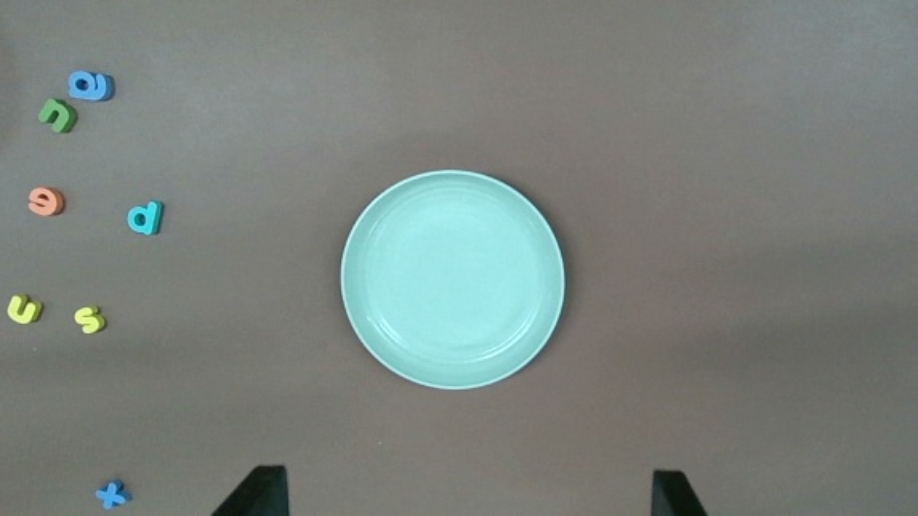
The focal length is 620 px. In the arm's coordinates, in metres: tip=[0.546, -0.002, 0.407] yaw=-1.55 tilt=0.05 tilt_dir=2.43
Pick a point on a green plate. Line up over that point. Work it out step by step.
Green plate: at (454, 279)
Where the gripper would land: (515, 256)
Error right in the image ≈ -0.057 m
Error up in the image ≈ -0.022 m
Image right, in the arm's axes = (cos(yaw), sin(yaw)) = (cos(-1.55), sin(-1.55)) = (0.021, -1.000)
Image up, in the arm's axes = (-sin(yaw), cos(yaw)) = (1.000, 0.021)
Move = error right * image right + error up * image up = -0.057 * (0.021, -1.000) + (-0.022) * (1.000, 0.021) = (-0.023, 0.057) m
New position = tip + move = (0.546, -0.002) + (-0.023, 0.057) = (0.523, 0.055) m
Distance to move = sqrt((-0.023)^2 + 0.057^2) = 0.061 m
Already lined up (within 0.02 m)? 0.061 >= 0.02, so no
